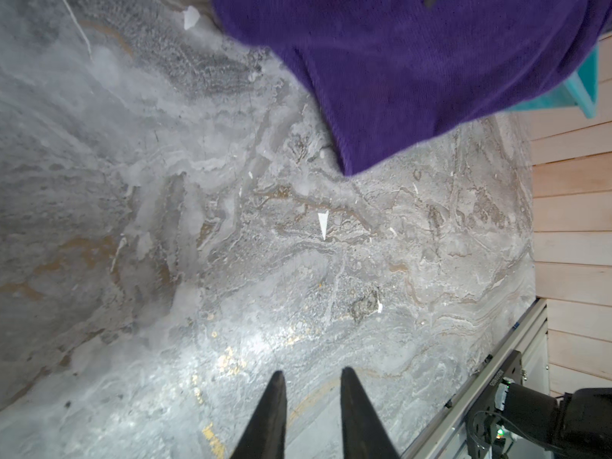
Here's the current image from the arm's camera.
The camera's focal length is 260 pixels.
Depth-wise, of the spot at pixel x=438, y=173 and the spot at pixel x=349, y=176, the nearer is the spot at pixel x=349, y=176.
From the lens, the spot at pixel x=523, y=126 is about 18.3 in away.
The range from the camera to the spot at pixel x=221, y=109 is 5.8 in.
Between the spot at pixel x=221, y=109 and the spot at pixel x=523, y=126, the distance is 22.0 in.
Of the spot at pixel x=296, y=417 and the spot at pixel x=50, y=184, the one in front from the camera's view is the spot at pixel x=50, y=184.
